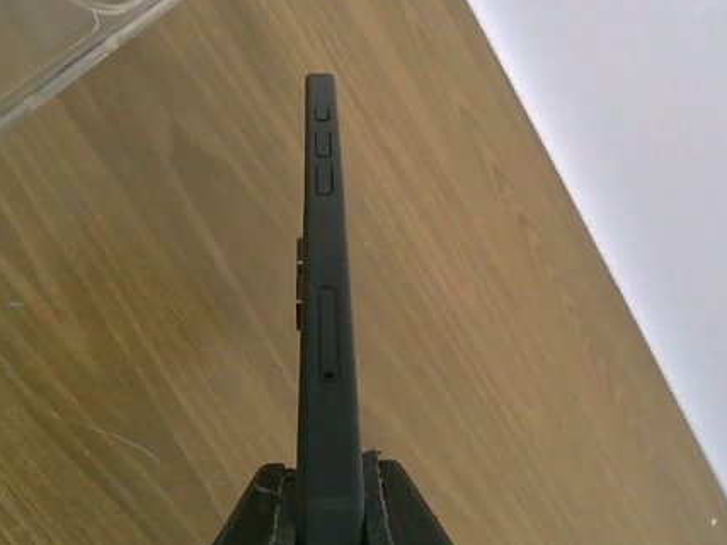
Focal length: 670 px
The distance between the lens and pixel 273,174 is 24.9 centimetres.
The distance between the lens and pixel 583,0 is 37.8 centimetres.
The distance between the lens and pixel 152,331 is 20.0 centimetres.
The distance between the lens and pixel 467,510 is 28.3 centimetres.
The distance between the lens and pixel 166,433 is 19.6 centimetres.
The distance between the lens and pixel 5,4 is 19.0 centimetres.
